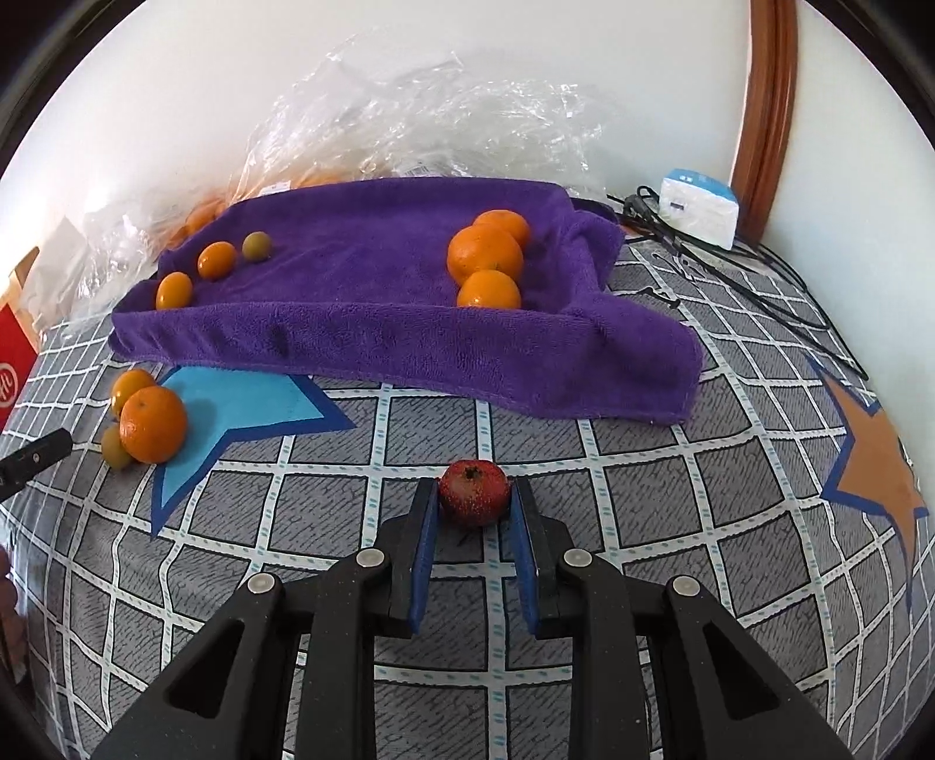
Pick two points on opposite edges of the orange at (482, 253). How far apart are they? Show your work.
True span ~ 3.9 cm
Edges: (447, 256), (521, 250)
Span in pixels = sqrt((521 - 447)**2 + (256 - 250)**2) = 74 px
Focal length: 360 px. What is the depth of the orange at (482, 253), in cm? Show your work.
Distance from the camera = focal length * true span / span in pixels = 360 * 3.9 / 74 = 19.0 cm
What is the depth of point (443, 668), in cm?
8.6
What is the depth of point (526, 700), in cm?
7.8
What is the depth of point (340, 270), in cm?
22.2
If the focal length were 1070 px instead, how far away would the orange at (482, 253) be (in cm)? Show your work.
Distance from the camera = focal length * true span / span in pixels = 1070 * 3.9 / 74 = 56.4 cm
